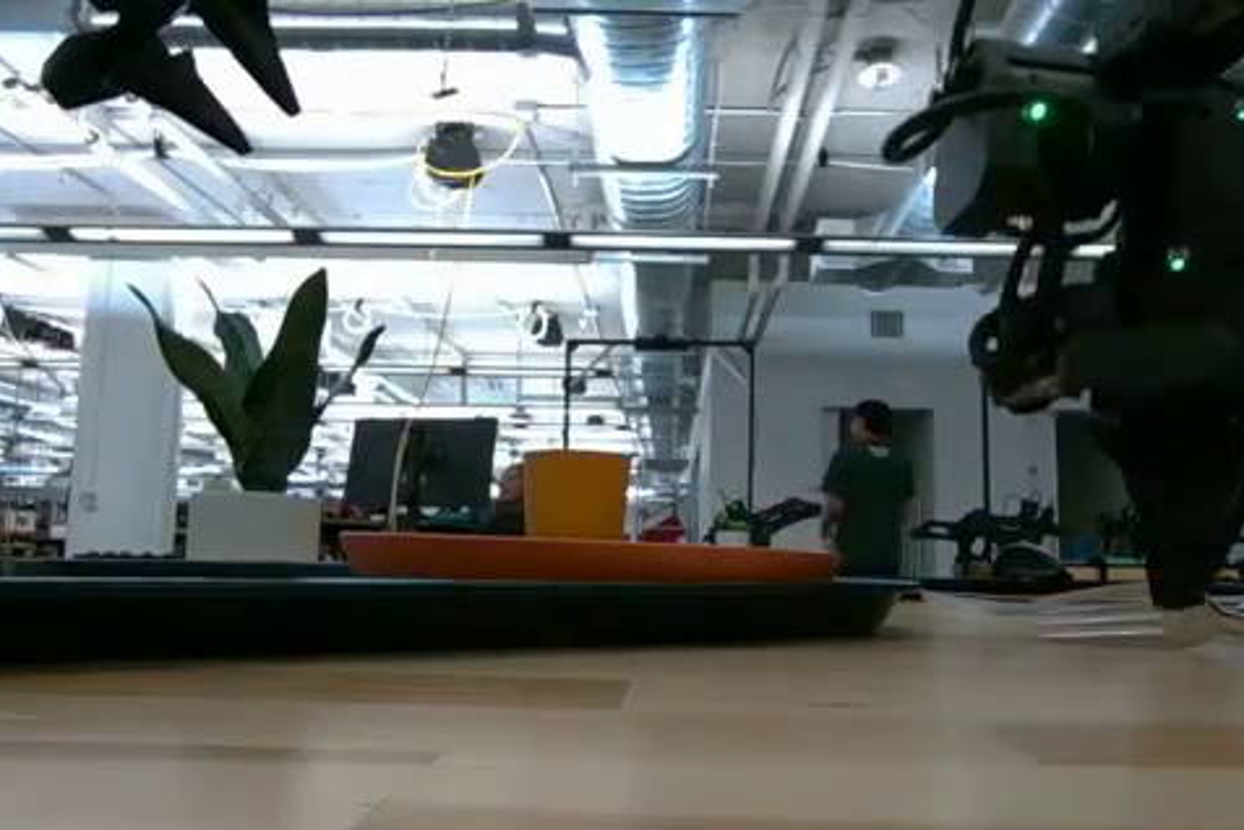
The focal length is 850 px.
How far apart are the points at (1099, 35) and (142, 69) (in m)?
0.518
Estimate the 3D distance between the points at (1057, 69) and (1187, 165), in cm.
6.5
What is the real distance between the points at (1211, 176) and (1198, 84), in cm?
4.9
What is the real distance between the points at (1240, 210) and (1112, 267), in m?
0.047
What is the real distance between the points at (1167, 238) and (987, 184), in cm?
7.6
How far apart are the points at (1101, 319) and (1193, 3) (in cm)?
11.9
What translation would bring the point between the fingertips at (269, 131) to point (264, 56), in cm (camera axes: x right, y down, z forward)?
1.1, -3.2, -3.1
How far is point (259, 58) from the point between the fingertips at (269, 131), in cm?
4.7
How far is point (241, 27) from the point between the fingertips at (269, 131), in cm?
6.3
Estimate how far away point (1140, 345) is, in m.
0.283
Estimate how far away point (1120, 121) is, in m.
0.326
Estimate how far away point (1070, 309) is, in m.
0.364
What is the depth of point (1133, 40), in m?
0.330
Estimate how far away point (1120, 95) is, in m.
0.330
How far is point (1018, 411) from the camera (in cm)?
41.2
